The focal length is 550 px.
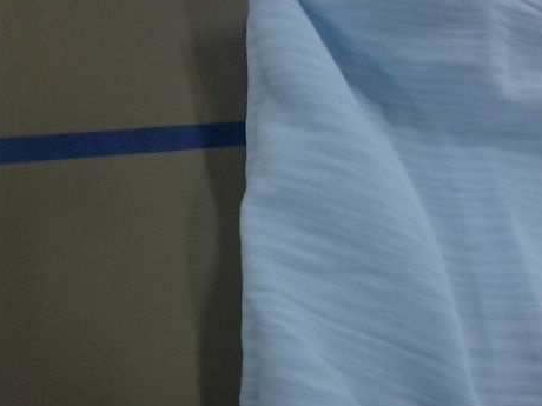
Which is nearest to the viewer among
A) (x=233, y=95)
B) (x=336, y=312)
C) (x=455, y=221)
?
(x=336, y=312)

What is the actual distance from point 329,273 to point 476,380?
53 mm

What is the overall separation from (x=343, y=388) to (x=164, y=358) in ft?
0.182

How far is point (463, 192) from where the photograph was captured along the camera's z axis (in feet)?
0.581

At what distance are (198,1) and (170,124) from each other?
0.057m

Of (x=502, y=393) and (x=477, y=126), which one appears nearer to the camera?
(x=502, y=393)

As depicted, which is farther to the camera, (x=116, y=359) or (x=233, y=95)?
(x=233, y=95)

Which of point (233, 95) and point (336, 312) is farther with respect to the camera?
point (233, 95)

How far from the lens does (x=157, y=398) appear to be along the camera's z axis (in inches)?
6.32

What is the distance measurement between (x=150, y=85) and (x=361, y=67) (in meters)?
0.076

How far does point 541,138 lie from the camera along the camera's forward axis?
183mm

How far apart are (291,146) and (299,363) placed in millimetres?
62

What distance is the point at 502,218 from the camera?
0.571 feet

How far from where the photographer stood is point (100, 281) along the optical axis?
0.562 feet

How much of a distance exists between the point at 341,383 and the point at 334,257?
0.111 feet

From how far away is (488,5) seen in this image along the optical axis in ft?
0.600

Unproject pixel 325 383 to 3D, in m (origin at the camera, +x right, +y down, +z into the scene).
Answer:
(0.014, 0.046, 0.140)

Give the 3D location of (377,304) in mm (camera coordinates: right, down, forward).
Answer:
(29, 28, 151)

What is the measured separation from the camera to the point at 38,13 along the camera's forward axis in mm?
210

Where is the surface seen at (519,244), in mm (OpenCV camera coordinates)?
(78, 13, 171)

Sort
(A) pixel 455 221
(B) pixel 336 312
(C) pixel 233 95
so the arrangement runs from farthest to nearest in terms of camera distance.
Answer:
(C) pixel 233 95 > (A) pixel 455 221 > (B) pixel 336 312

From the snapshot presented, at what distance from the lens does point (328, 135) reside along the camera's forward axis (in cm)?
16.2

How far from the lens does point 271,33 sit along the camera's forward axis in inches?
6.79
